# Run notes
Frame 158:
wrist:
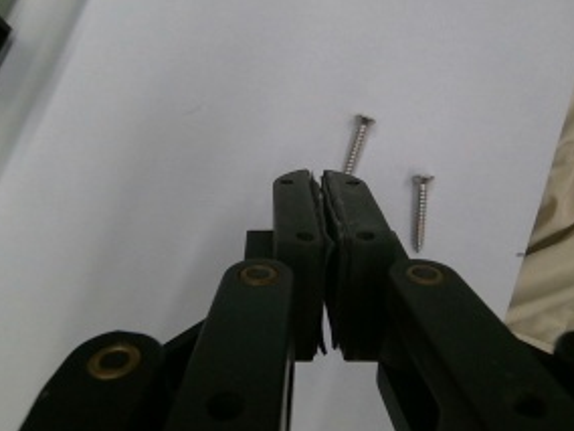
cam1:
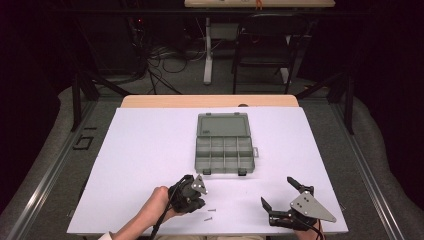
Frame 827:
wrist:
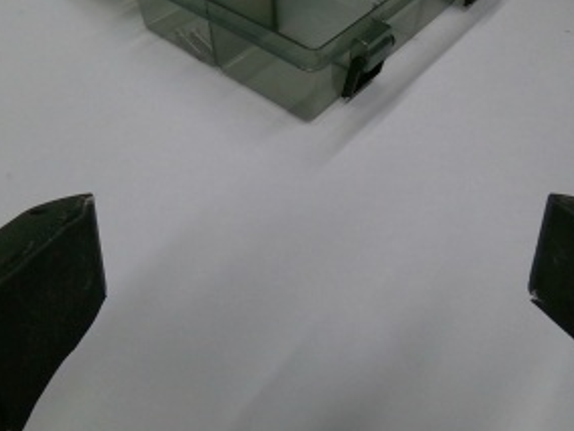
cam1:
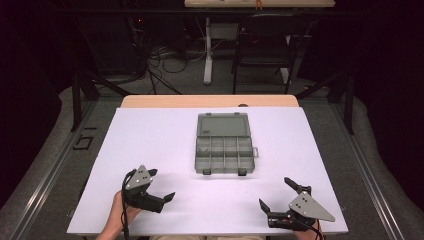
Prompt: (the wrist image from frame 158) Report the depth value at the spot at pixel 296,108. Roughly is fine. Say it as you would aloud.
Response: Fifteen centimetres.

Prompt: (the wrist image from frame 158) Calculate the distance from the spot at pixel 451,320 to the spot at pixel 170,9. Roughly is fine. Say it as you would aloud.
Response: Fourteen centimetres.

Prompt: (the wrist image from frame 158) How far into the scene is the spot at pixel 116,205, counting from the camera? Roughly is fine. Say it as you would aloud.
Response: Fourteen centimetres.

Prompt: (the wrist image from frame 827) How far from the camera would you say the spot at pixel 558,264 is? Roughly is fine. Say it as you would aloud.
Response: Eight centimetres.

